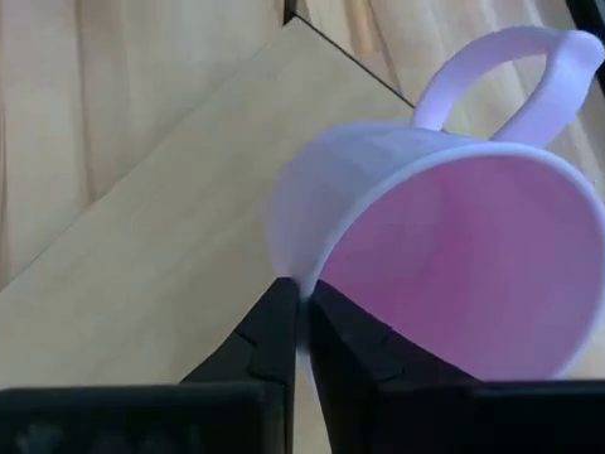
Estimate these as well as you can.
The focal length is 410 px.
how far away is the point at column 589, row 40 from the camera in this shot 4.3 inches
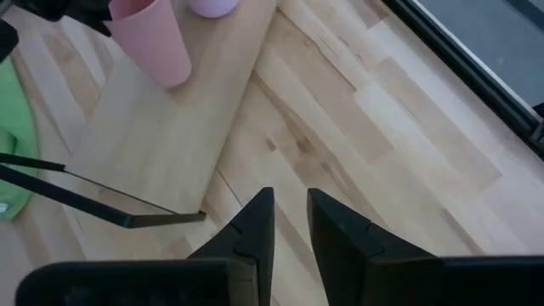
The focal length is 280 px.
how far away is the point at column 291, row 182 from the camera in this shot 15.3 inches
